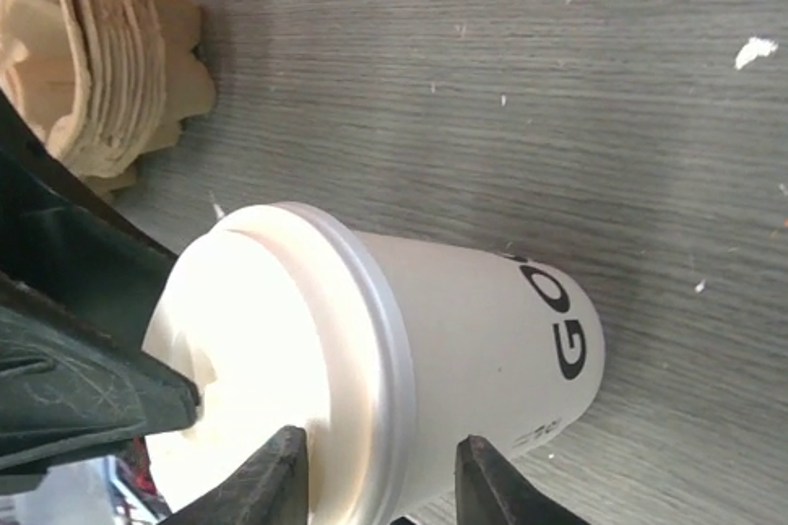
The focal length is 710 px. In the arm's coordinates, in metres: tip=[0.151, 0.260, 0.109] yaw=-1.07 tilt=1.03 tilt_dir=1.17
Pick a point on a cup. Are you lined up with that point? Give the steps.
Cup: pixel (403, 345)
Spot straight below the gripper: (383, 451)
Error right in the image ≈ 0.002 m
Error up in the image ≈ 0.023 m
Image right, in the arm's axes = (cos(yaw), sin(yaw)) = (cos(-1.07), sin(-1.07)) = (0.480, -0.877)
Image up, in the arm's axes = (-sin(yaw), cos(yaw)) = (0.877, 0.480)
Move = error right × image right + error up × image up = 0.002 × (0.480, -0.877) + 0.023 × (0.877, 0.480) = (0.021, 0.009) m
Goal = tip + move = (0.151, 0.260) + (0.021, 0.009) = (0.172, 0.269) m
Length of the move = √(0.021² + 0.009²) = 0.023 m
Lined up (within 0.02 m)? 0.023 ≥ 0.02, so no
